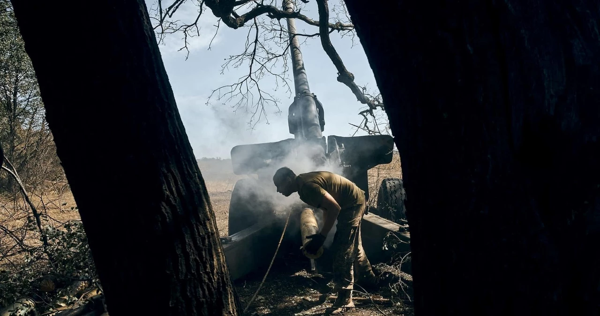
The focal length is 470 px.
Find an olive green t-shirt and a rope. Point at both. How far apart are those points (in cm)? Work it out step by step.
Olive green t-shirt: pixel (330, 186), depth ≈ 440.0 cm
Rope: pixel (270, 265), depth ≈ 423.0 cm
Offset across the image ≈ 88.8 cm
Depth offset = 440.0 - 423.0 = 17.0 cm
Total distance = √(offset across the image² + depth offset²) = √(88.8² + 17.0²) = 90.4 cm
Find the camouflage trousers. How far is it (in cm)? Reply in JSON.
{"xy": [349, 250], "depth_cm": 439.2}
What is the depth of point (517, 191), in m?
1.467
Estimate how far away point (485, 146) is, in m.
1.479
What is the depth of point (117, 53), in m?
1.809
